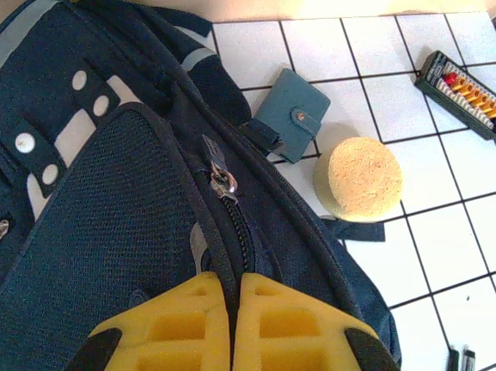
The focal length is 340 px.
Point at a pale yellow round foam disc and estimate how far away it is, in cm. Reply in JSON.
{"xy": [357, 178], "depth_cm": 39.9}
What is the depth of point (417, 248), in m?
0.43
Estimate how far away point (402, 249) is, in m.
0.43
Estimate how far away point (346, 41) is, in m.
0.49
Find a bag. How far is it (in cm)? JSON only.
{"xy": [130, 154], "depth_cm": 15.2}
